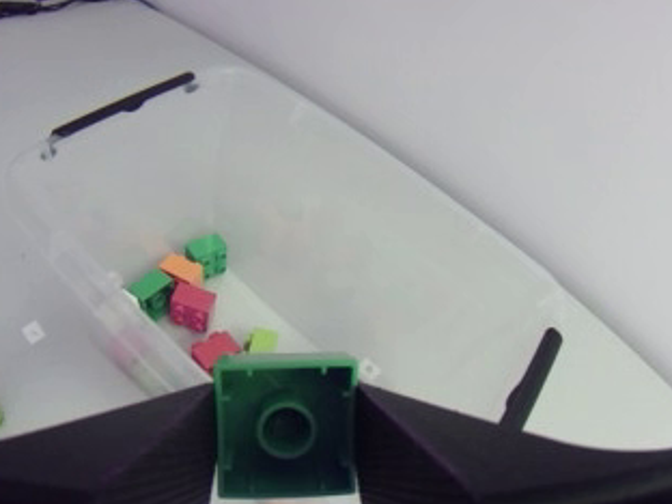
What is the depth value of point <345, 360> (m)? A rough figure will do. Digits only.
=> 0.10
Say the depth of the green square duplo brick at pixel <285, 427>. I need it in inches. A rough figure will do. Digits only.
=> 4
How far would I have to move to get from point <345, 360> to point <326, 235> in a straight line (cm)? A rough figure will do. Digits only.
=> 25
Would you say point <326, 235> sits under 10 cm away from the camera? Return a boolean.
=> False
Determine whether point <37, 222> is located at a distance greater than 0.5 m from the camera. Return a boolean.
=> False
